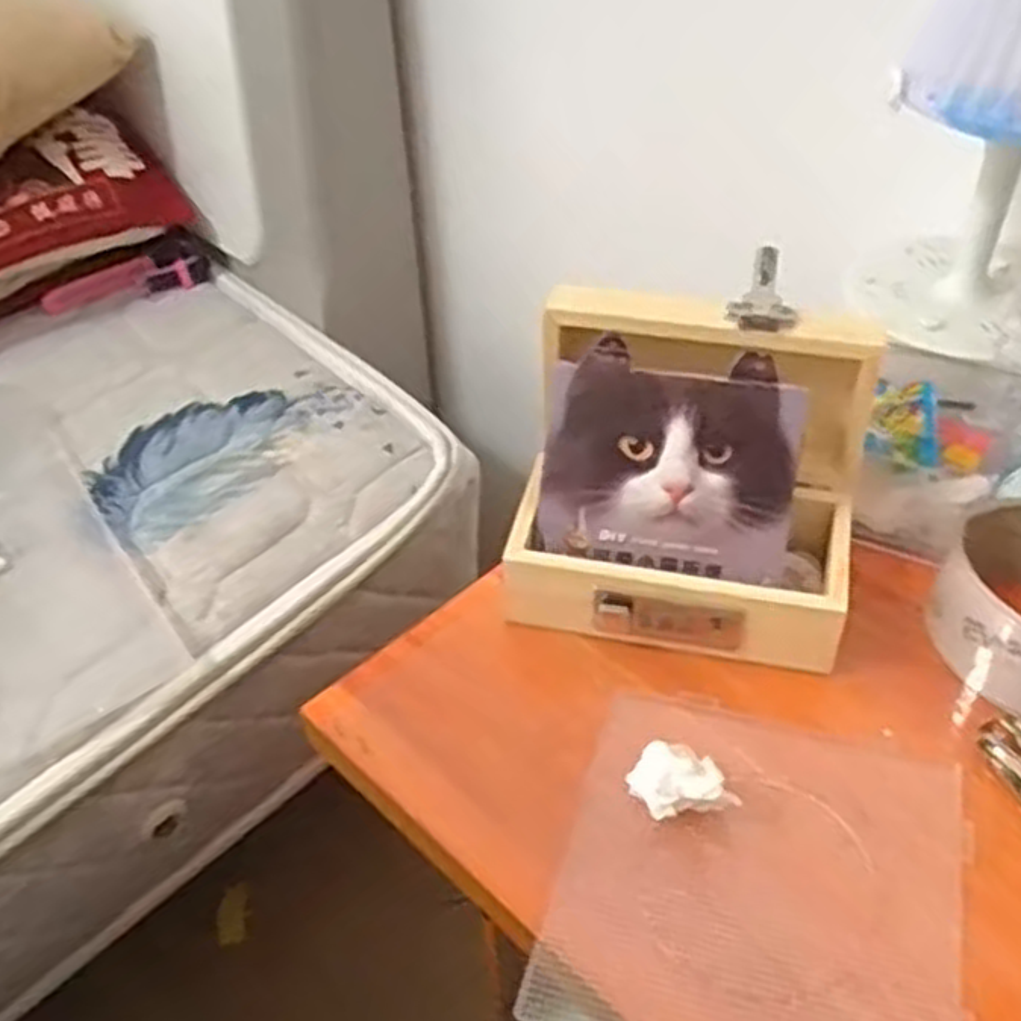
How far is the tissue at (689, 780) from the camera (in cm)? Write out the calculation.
Edges: (629, 796), (736, 796)
Real size ~ 4.0 cm
Apparent size = 736 - 629 = 107 px
Focal length ~ 1020 px
Depth = focal length * real size / apparent size = 1020 * 4.0 / 107 = 38.1 cm
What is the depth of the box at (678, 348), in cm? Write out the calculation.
Edges: (718, 304), (662, 648)
Real size ~ 15.3 cm
Apparent size = sqrt((718 - 662)**2 + (648 - 304)**2) = 349 px
Depth = focal length * real size / apparent size = 1020 * 15.3 / 349 = 44.7 cm
